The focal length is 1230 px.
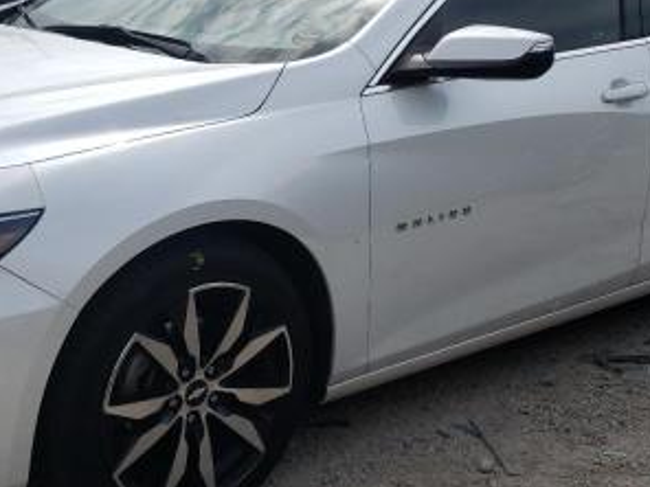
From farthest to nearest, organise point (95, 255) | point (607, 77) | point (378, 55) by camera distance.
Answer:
point (607, 77)
point (378, 55)
point (95, 255)

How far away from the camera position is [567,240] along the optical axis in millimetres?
3818

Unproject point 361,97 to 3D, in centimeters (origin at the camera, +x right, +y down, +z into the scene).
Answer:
(9, -38, 321)

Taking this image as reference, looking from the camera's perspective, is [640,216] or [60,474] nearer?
[60,474]

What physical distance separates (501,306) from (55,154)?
155cm

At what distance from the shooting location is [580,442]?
3751mm

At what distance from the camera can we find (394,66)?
10.8 ft

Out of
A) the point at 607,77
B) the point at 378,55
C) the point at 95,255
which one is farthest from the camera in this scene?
the point at 607,77

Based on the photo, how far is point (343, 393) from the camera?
134 inches

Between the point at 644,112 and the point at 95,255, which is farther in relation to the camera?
the point at 644,112

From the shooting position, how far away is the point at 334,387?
131 inches

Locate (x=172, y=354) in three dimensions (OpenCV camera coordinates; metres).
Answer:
(-0.36, 0.26, 2.85)

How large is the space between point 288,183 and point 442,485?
3.30 feet

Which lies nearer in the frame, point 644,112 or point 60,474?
point 60,474

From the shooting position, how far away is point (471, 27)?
10.9ft

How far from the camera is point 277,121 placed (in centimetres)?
304

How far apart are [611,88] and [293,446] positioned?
1.49 m

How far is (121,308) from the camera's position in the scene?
2699 millimetres

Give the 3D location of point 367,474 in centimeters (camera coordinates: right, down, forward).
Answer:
(12, 64, 344)

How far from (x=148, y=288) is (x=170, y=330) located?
14 cm

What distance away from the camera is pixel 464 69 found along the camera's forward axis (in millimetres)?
3233

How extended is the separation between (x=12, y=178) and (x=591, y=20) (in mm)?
2136

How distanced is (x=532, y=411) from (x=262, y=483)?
108 cm
